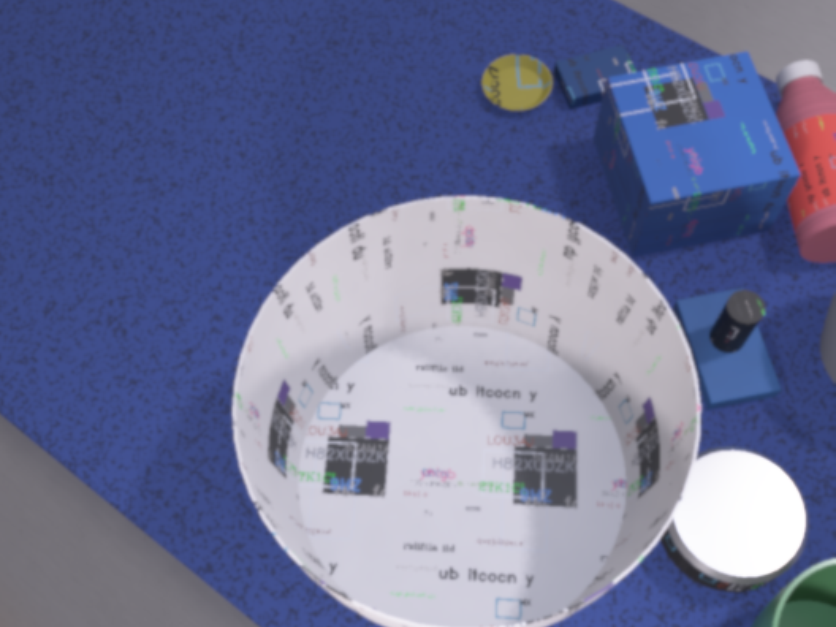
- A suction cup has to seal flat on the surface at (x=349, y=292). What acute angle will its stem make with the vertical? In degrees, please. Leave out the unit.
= 85
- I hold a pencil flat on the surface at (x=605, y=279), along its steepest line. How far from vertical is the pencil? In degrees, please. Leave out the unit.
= 3
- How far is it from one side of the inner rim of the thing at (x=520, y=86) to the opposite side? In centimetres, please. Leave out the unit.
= 5.1
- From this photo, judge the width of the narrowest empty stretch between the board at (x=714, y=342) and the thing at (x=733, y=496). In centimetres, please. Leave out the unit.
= 3.6
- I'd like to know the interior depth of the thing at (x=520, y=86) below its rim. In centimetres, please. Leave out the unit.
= 0.7
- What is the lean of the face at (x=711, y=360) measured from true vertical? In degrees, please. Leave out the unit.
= 90
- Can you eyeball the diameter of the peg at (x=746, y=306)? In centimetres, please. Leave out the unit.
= 2.4
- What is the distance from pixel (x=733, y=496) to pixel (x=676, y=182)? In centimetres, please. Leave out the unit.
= 20.5
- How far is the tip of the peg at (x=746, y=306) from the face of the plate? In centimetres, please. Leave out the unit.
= 4.5
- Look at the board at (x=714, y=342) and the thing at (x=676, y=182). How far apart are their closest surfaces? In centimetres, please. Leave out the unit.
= 4.5
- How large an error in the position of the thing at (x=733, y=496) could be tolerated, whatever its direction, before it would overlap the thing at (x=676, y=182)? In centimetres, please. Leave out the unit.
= 15.7
